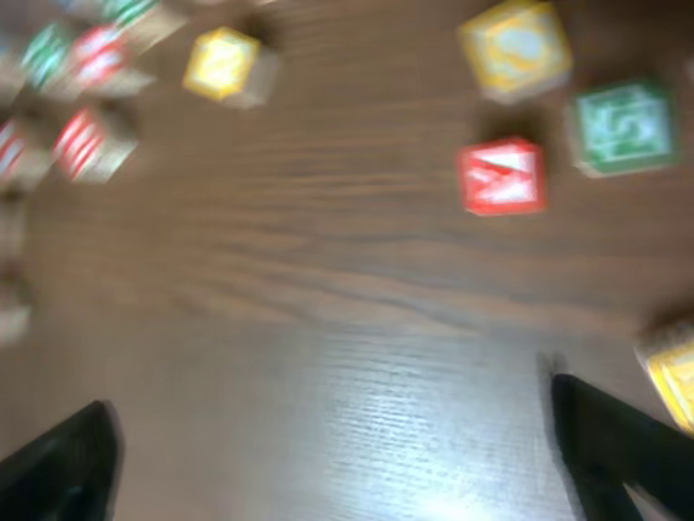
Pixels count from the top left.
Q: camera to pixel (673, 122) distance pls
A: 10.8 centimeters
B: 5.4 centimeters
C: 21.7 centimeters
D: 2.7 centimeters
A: C
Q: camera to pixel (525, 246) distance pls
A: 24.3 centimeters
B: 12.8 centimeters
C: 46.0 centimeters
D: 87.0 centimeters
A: A
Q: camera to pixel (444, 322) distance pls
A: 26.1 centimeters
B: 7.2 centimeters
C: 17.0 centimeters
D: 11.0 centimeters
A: A
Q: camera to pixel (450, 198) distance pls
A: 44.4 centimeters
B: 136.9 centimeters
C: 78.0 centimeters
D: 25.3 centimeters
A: D
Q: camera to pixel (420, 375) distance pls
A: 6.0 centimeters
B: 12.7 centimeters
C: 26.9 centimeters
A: C
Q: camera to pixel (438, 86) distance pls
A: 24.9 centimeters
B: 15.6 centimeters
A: A
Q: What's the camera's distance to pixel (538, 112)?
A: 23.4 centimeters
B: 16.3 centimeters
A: A
